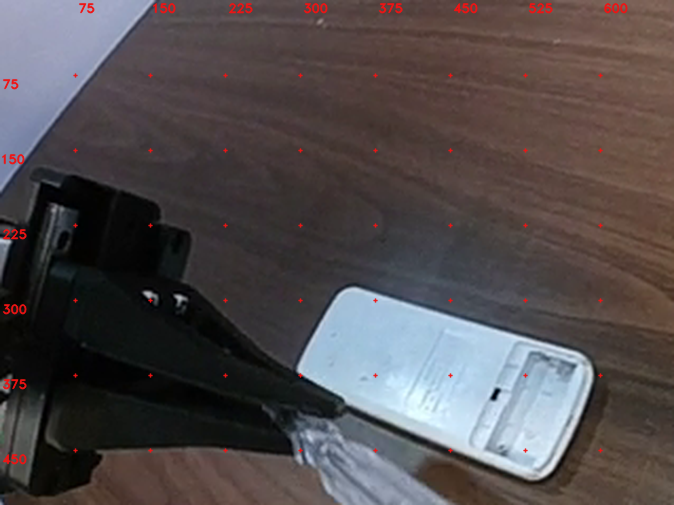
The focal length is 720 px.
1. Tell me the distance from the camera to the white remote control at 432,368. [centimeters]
29.5 centimetres
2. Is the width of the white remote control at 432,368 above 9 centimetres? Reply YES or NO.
NO
